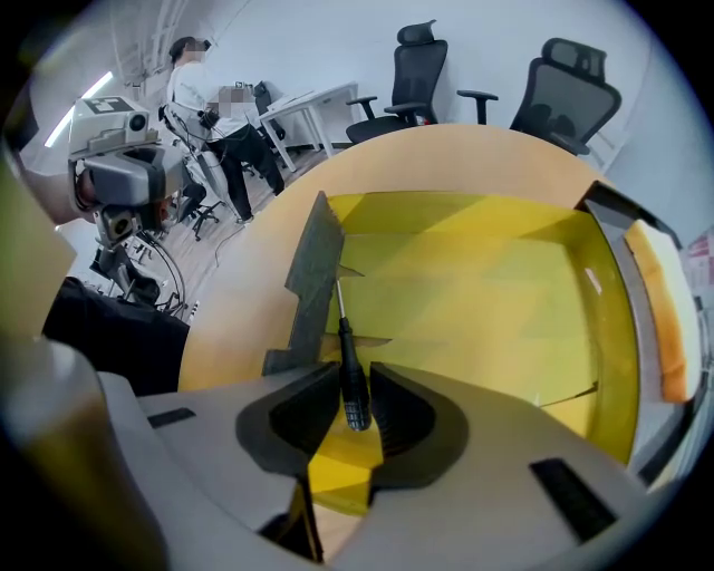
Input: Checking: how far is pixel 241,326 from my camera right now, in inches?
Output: 6.3 in
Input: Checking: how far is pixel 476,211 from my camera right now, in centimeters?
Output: 10.9 cm
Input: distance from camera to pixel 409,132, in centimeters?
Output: 24.3 cm
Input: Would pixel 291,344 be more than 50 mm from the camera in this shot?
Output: Yes
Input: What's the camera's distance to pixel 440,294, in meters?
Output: 0.124 m
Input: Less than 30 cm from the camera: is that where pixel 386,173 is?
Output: Yes
